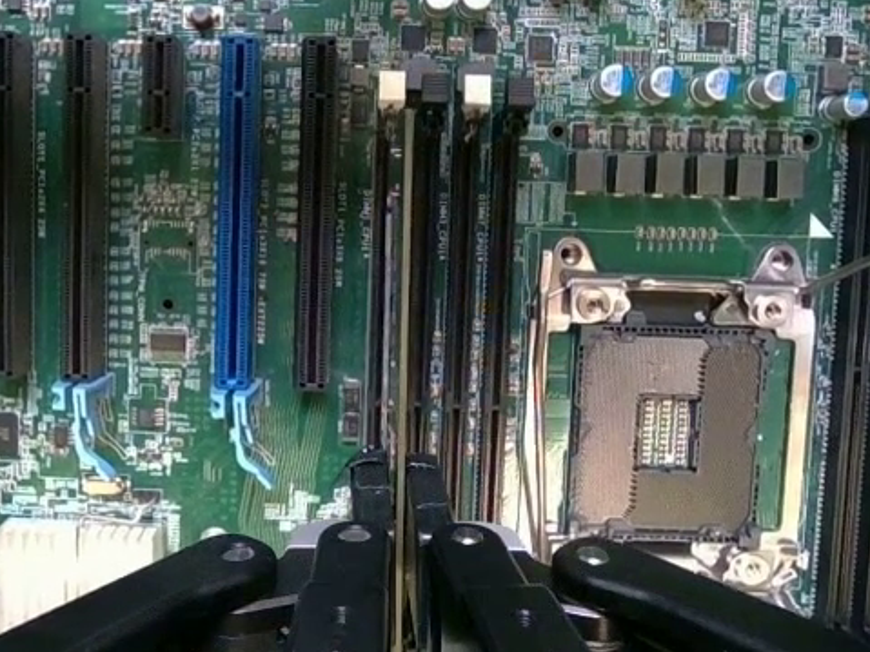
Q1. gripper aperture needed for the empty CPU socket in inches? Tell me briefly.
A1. Just about 1.9 inches.

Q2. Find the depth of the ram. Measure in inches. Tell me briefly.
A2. 7.4 inches from the camera.

